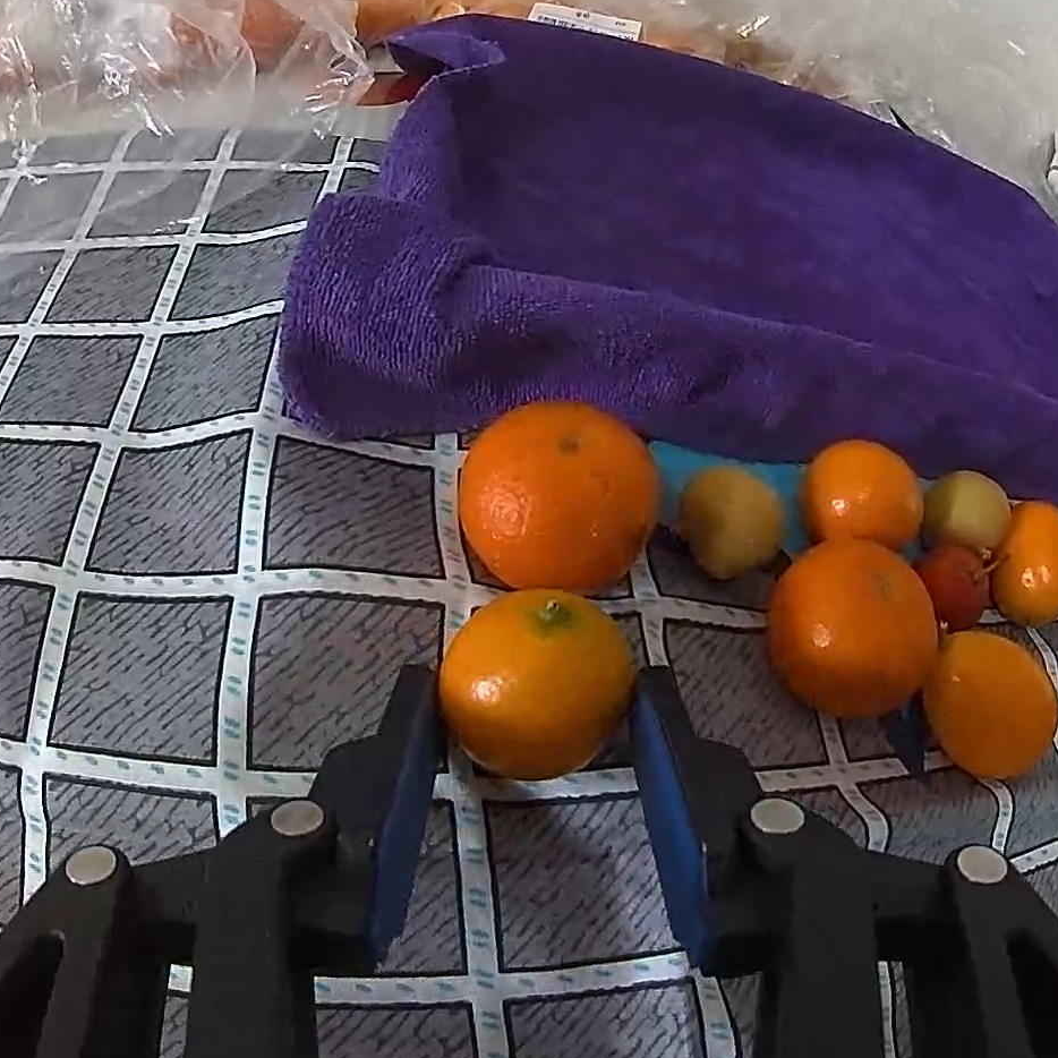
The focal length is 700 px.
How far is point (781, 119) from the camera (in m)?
0.283
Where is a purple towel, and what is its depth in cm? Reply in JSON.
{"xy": [727, 266], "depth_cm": 22.1}
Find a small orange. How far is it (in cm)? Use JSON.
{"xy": [536, 681], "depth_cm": 10.3}
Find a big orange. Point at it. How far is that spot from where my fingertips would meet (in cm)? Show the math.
Where the fingertips would meet: pixel (532, 691), depth ~ 13.1 cm
Big orange: pixel (557, 493), depth ~ 13.0 cm
Forward = object depth - fingertip depth = 13.0 - 13.1 = -0.1 cm
Right of the fingertips ~ 0.5 cm
Down from the fingertips ~ -3.8 cm
Distance = sqrt(forward**2 + right**2 + down**2) = sqrt((-0.1)**2 + 0.5**2 + (-3.8)**2) = 3.8 cm
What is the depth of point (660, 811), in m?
0.087
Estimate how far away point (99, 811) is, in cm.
10.1
